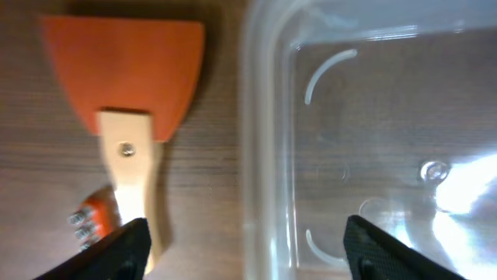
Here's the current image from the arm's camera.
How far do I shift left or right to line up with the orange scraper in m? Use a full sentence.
The arm's lateral step to align the jaws with the orange scraper is 0.071 meters left.

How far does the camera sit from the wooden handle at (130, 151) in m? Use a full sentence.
The camera sees the wooden handle at a depth of 0.163 meters.

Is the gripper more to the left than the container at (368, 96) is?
Yes

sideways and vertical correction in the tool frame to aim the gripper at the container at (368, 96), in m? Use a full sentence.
The alignment correction needed for the container at (368, 96) in the end effector's frame is 0.070 meters right and 0.031 meters up.

